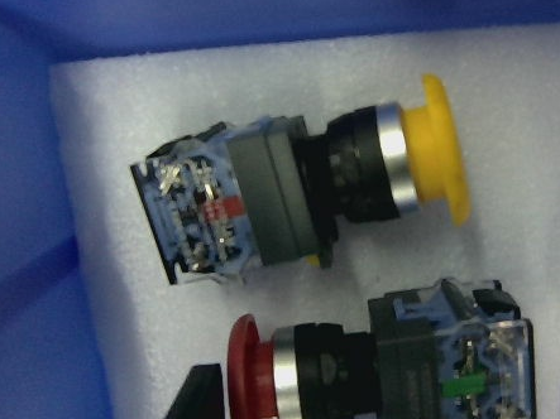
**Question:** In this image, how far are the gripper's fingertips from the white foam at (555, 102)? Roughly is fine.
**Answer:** 0.09 m

